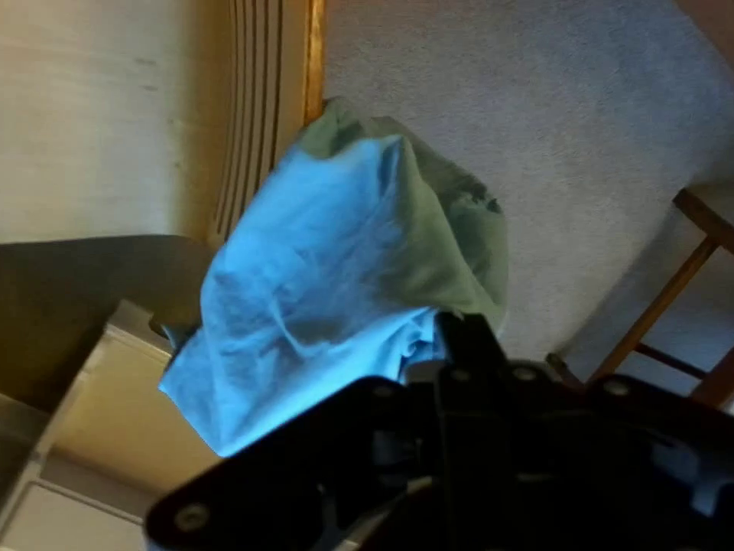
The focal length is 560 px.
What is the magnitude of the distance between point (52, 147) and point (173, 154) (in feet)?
0.45

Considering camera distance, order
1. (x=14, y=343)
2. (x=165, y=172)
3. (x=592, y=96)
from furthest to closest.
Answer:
(x=14, y=343), (x=592, y=96), (x=165, y=172)

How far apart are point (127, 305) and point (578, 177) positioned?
970 mm

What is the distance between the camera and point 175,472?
3.995ft

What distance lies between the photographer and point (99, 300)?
116.0 centimetres

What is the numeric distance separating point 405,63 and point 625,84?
43.0cm

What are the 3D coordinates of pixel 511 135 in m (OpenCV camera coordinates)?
(0.283, -0.273, 1.102)

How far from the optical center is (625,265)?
1247mm

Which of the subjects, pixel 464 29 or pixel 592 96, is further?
pixel 592 96

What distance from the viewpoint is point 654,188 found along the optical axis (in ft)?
3.88

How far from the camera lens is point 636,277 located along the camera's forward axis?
1260mm

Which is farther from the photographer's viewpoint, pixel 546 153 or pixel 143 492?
pixel 143 492

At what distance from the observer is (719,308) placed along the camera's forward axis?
4.279ft

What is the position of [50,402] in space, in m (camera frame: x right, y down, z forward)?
(-0.707, 0.283, 1.247)

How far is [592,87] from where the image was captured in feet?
3.54

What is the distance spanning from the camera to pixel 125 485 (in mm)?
1213

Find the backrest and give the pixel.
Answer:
[260,100]

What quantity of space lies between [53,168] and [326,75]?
0.53 metres

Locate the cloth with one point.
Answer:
[313,260]
